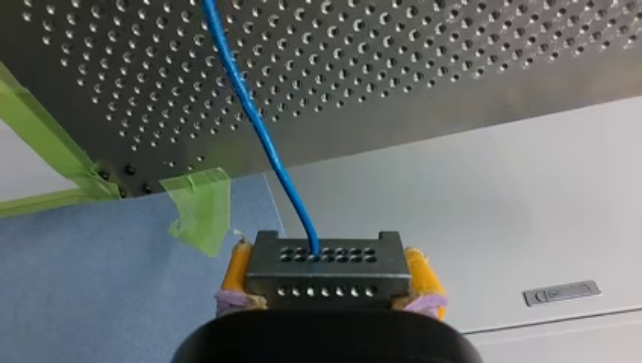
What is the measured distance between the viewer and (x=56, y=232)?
62.1 centimetres

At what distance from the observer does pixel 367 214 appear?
0.848 m

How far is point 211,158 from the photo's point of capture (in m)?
0.453

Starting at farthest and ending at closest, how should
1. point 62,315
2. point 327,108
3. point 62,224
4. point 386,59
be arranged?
point 62,315 → point 62,224 → point 327,108 → point 386,59

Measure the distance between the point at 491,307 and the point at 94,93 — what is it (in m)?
0.685

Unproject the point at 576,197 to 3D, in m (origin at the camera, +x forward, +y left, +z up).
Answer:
(0.824, -0.456, -0.006)

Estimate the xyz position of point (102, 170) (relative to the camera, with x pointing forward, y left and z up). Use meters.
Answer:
(0.460, 0.222, 0.024)

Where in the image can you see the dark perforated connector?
[326, 262]

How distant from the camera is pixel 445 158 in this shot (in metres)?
0.850

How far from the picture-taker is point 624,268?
764 mm

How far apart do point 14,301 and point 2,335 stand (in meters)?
0.065

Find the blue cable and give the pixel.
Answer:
[258,129]

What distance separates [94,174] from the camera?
0.461 metres

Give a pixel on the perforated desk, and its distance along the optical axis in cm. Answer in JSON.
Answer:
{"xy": [423, 68], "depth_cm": 38.0}

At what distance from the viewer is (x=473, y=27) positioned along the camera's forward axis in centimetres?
35.3

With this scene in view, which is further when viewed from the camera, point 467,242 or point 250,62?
point 467,242

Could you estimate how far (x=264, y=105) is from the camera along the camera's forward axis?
15.86 inches

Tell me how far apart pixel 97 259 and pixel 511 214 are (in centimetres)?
69.1

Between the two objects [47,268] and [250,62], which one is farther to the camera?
[47,268]

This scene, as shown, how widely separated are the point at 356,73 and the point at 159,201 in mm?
368
